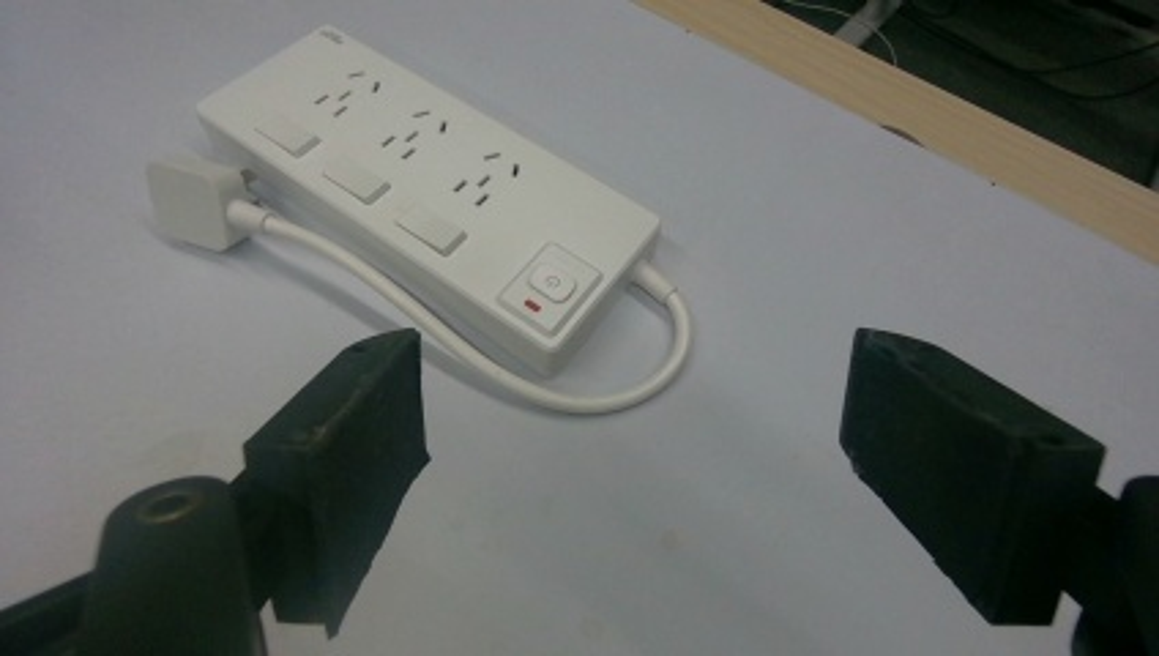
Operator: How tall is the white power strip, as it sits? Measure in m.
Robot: 0.027
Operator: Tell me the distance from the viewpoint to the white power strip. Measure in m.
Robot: 0.254
